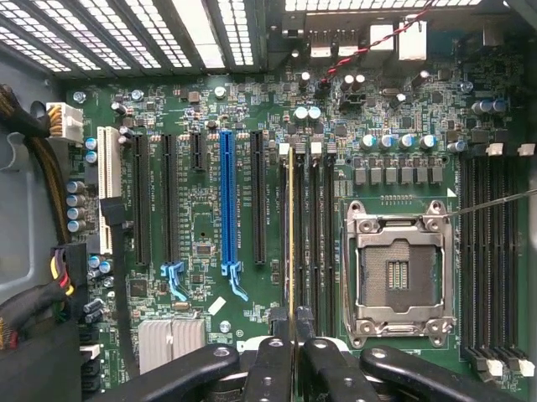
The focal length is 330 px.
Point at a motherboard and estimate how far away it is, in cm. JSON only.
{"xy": [271, 192], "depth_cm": 23.0}
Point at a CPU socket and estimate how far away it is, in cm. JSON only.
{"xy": [398, 257], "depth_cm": 22.7}
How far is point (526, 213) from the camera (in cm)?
22.7
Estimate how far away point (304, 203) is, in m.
0.228
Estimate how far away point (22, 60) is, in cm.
19.8
